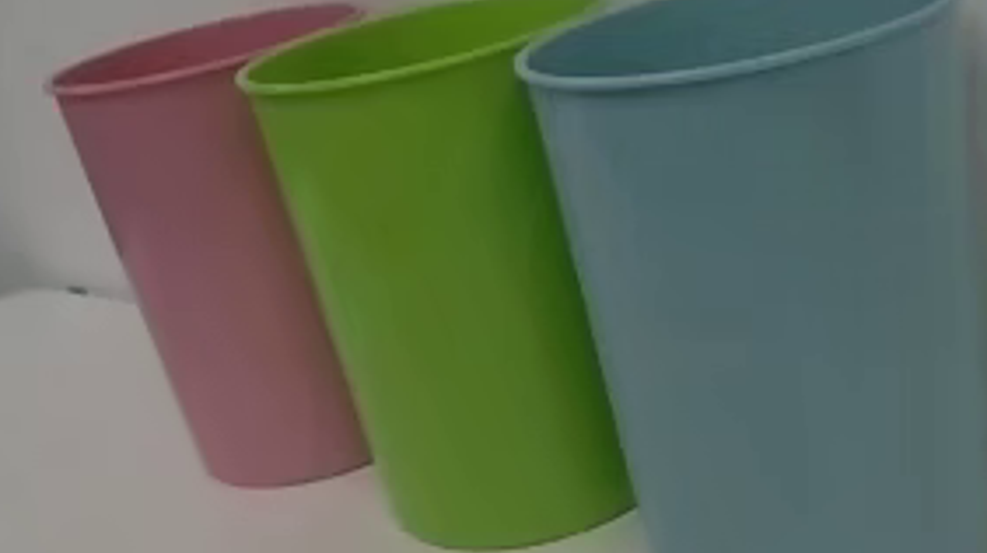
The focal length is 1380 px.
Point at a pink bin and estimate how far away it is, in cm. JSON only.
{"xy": [180, 173], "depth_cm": 65.5}
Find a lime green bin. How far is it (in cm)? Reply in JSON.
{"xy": [418, 190], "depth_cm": 55.5}
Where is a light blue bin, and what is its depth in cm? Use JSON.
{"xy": [775, 243], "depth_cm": 45.8}
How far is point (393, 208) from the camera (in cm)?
56.0
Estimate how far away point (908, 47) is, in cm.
44.4
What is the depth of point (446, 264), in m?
0.57
